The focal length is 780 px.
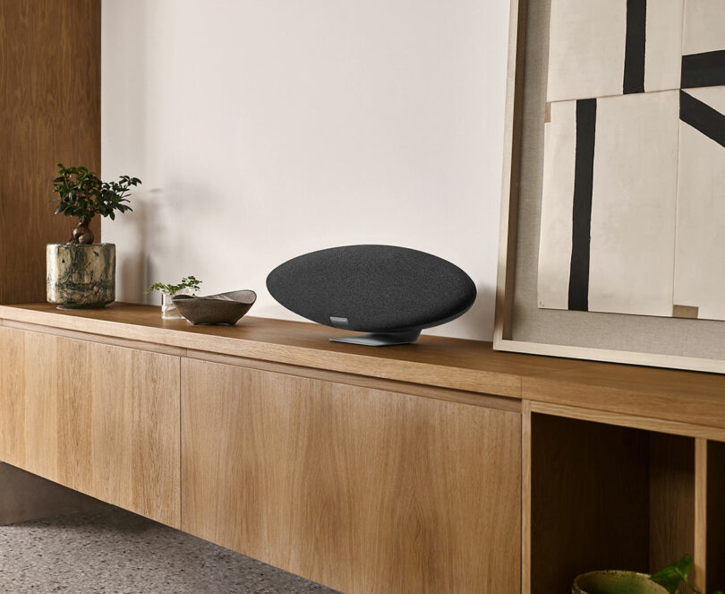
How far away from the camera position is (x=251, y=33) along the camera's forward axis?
6.59 feet

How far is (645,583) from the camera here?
1.12 metres

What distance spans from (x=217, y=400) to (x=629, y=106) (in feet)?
3.02

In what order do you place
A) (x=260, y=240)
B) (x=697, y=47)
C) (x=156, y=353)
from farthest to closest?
(x=260, y=240) > (x=156, y=353) > (x=697, y=47)

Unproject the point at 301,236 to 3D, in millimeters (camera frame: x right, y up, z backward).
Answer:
(-150, 147, -1901)

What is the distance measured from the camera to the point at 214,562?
2.09 metres

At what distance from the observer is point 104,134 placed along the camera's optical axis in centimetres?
251

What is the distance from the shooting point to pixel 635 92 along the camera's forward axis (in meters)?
1.25

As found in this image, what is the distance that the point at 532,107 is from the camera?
138 centimetres

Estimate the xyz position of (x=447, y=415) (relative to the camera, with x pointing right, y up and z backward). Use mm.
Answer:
(127, -178, -1169)

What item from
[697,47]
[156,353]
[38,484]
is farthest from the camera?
[38,484]

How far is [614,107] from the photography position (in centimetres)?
127

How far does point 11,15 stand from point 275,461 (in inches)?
66.8

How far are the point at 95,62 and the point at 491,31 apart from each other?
149cm

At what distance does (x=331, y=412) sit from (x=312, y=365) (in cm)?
9

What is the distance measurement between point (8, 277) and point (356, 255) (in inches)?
52.9

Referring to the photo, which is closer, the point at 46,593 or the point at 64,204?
the point at 46,593

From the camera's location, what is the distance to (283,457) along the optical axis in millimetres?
1406

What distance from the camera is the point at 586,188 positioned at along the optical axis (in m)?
1.29

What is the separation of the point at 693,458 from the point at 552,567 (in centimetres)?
34

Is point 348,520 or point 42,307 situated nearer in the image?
point 348,520

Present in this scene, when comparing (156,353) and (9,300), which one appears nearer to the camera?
(156,353)

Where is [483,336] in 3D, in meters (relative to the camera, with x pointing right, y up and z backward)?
(0.25, -0.08, -1.57)
